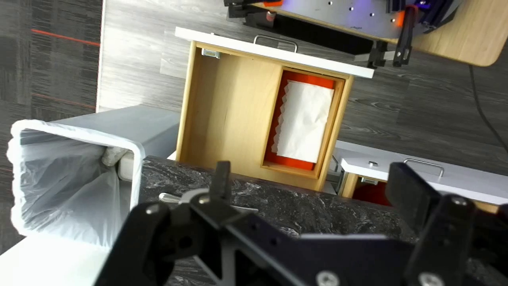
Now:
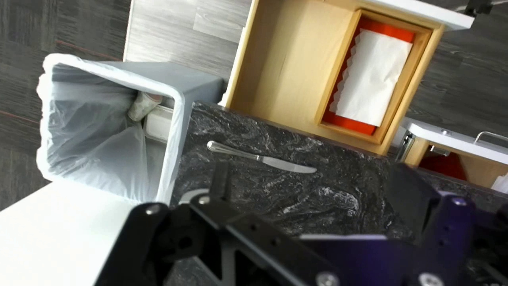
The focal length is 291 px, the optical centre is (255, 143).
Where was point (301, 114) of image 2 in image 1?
[248, 157]
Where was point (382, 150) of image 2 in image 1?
[319, 184]
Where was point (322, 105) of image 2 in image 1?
[264, 148]
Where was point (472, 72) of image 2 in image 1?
[420, 91]
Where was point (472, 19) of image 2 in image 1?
[372, 70]
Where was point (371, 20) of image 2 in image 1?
[295, 72]
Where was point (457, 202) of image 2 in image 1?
on the gripper
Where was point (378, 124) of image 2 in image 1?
[315, 160]
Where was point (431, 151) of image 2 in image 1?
[362, 181]
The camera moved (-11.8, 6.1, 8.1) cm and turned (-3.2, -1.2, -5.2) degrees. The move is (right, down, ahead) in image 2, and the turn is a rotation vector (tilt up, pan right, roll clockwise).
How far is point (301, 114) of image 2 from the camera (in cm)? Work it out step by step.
Match in image 1: (248, 157)
Lens distortion: small
Corrected for the turn = (248, 157) rotated by (3.2, 1.2, 5.2) degrees = (254, 140)
Disparity in x = 254 - 301 = -47 px
Pixels from centre = 254 - 255 = -1 px
Depth = (focal length · move right - pixels from centre · move ahead) / disparity = (291 · (-11.8) - (-1) · 8.1) / (-47) = (-3433.8 - (-8.1)) / (-47) = -3425.7 / (-47) = 72.9 cm
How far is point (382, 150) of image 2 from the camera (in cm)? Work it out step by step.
Match in image 1: (319, 184)
Lens distortion: small
Corrected for the turn = (319, 184) rotated by (3.2, 1.2, 5.2) degrees = (322, 174)
Disparity in x = 322 - 382 = -60 px
Pixels from centre = 322 - 255 = 67 px
Depth = (focal length · move right - pixels from centre · move ahead) / disparity = (291 · (-11.8) - 67 · 8.1) / (-60) = (-3433.8 - 542.7) / (-60) = -3976.5 / (-60) = 66.3 cm
